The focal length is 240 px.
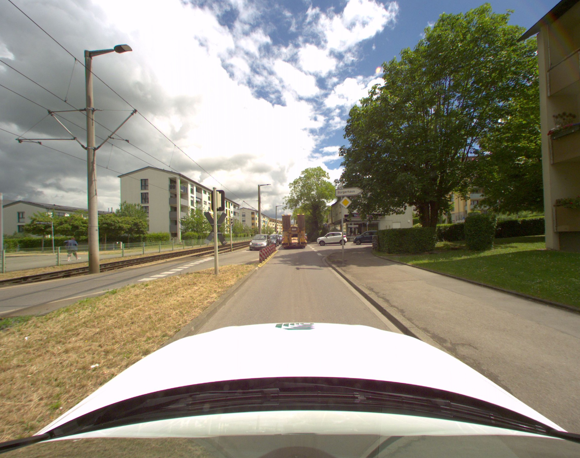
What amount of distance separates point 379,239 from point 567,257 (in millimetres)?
8816

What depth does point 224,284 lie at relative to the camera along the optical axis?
6.68 metres

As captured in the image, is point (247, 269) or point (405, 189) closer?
point (247, 269)

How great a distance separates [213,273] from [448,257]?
9.54 metres

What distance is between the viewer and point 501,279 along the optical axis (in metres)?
5.81

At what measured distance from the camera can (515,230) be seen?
65.9 feet

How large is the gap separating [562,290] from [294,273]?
22.4 feet

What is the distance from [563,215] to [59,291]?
57.6 feet

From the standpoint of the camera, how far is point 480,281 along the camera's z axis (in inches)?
232

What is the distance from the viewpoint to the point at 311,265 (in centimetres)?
1128

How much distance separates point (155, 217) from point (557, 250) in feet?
176

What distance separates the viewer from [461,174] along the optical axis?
11.9 m

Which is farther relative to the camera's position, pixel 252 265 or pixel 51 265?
pixel 51 265

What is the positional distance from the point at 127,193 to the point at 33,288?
48.9 m

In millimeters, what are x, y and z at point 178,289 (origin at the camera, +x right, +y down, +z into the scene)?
(-2944, 1580, 6267)

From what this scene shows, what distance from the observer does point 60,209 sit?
5240 cm

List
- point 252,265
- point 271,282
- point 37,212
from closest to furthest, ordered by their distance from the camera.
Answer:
point 271,282, point 252,265, point 37,212

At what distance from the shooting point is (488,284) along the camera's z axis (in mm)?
5584

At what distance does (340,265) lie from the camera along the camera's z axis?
10288 mm

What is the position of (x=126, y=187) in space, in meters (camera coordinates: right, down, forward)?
(-32.88, -8.31, 48.04)

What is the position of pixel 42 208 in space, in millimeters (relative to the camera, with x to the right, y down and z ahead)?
(-50492, -4165, 48796)

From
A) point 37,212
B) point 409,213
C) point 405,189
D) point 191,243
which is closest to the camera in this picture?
point 405,189

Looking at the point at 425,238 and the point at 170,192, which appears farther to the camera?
the point at 170,192
